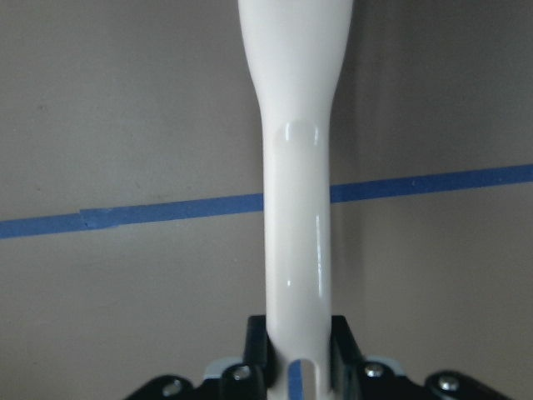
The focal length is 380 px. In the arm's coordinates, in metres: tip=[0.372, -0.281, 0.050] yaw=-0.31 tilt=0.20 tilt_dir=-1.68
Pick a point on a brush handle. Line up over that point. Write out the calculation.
Brush handle: pixel (295, 37)
Spot straight below the gripper: (297, 342)
Gap right in the picture ≈ 0.000 m
Gap up in the picture ≈ 0.118 m
Picture right, in the arm's axes = (cos(yaw), sin(yaw)) = (cos(-0.31), sin(-0.31)) = (0.952, -0.305)
Picture up, in the arm's axes = (-sin(yaw), cos(yaw)) = (0.305, 0.952)
Move = gap right * picture right + gap up * picture up = 0.000 * (0.952, -0.305) + 0.118 * (0.305, 0.952) = (0.036, 0.112) m
Target = tip + move = (0.372, -0.281) + (0.036, 0.112) = (0.408, -0.169) m
Distance to move = sqrt(0.036^2 + 0.112^2) = 0.118 m
Lined up before the move (within 0.02 m)? 0.118 >= 0.02, so no
